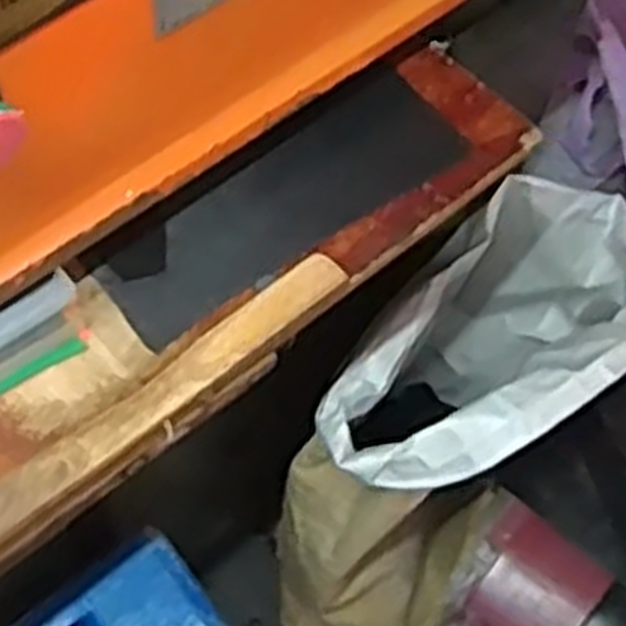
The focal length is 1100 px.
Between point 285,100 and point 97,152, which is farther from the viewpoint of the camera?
point 285,100

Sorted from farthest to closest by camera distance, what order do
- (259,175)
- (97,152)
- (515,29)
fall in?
(515,29)
(259,175)
(97,152)

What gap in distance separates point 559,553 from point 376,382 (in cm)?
30.8

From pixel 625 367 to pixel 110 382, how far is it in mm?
516

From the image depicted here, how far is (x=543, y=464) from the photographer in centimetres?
126.8

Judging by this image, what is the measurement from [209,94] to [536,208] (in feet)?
2.017

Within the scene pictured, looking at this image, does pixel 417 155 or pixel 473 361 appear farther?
pixel 473 361

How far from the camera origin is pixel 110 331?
76.8 centimetres

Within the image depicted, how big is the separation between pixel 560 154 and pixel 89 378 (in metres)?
0.846

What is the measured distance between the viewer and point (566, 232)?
4.216 feet

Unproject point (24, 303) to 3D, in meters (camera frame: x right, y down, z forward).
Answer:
(-0.193, -0.006, 0.725)

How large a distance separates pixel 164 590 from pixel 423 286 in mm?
406

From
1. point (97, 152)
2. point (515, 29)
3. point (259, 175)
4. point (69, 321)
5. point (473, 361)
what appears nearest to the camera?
point (97, 152)

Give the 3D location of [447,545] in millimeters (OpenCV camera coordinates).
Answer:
(162, 285, 1438)

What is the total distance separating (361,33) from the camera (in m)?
0.796

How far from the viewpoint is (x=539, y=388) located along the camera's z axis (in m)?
1.043

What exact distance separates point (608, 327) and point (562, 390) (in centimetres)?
10.9

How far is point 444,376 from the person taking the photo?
5.103ft

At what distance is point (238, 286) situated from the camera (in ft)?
2.600

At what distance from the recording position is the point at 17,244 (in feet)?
2.222

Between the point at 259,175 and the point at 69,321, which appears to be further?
the point at 259,175

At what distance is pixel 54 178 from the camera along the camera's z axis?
2.197ft

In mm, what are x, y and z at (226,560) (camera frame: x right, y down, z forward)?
(-131, 364, 1669)
